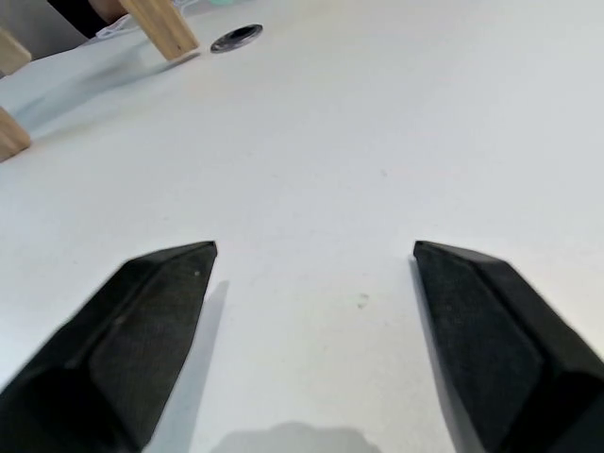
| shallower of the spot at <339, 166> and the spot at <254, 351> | spot at <254, 351> |
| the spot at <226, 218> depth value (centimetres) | 14 |
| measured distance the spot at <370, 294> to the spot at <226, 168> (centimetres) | 12 |
